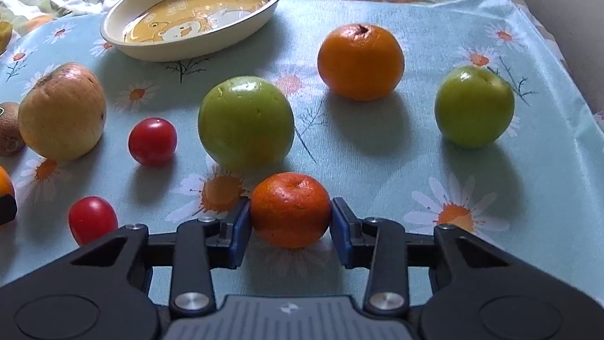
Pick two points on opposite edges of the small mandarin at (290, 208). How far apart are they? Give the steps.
Physical size ≈ 3.3 cm
Edge pixels: (288, 172), (293, 249)
Size in pixels = √((293 − 288)² + (249 − 172)²) = 77 px
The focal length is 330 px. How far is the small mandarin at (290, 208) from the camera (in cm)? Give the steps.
Depth = focal length × physical size ÷ size in pixels = 330 × 3.3 ÷ 77 = 14.1 cm
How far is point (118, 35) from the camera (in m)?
0.305
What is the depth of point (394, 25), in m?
0.310
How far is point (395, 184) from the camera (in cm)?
18.5
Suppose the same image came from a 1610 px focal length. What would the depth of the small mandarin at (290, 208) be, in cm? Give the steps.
Depth = focal length × physical size ÷ size in pixels = 1610 × 3.3 ÷ 77 = 69.0 cm
